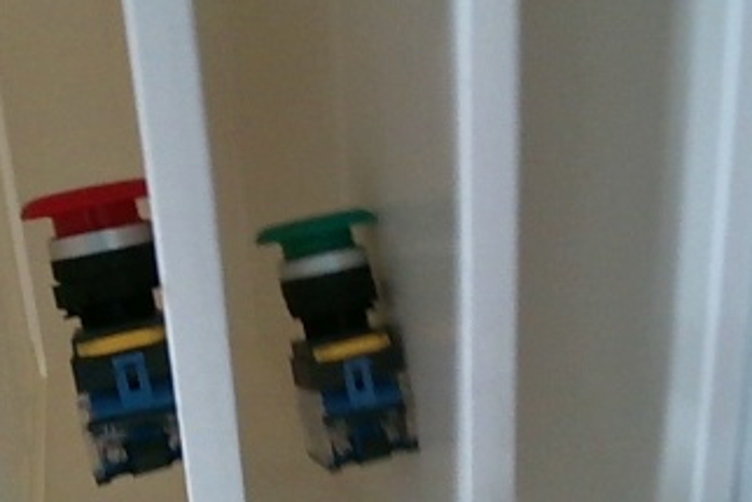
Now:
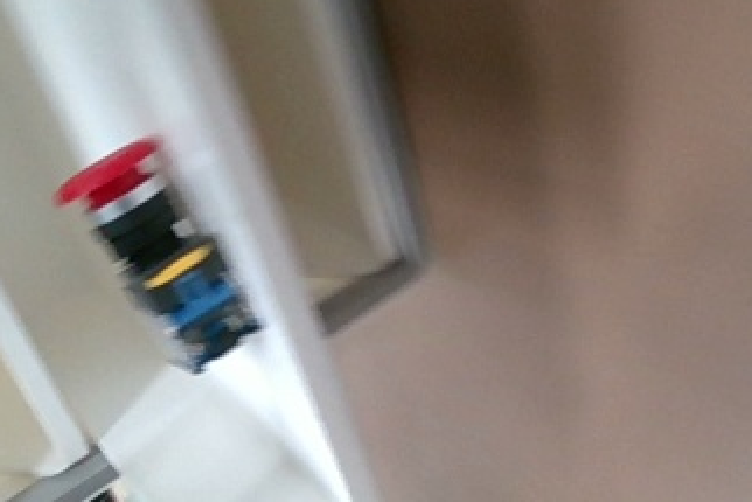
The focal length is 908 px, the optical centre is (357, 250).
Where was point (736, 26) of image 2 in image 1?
out of view
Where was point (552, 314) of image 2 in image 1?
out of view
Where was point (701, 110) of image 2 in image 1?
out of view
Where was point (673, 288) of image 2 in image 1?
out of view
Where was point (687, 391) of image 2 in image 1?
out of view
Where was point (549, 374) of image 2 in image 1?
out of view
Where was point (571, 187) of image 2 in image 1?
out of view
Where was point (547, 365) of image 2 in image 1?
out of view
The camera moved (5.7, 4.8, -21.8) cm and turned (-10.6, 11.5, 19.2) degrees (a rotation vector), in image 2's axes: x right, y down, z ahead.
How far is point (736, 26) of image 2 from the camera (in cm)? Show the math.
Match in image 1: out of view, so can't triangulate
Estimated depth ≈ 27.9 cm
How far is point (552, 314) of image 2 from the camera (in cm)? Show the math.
Match in image 1: out of view, so can't triangulate
Estimated depth ≈ 44.8 cm
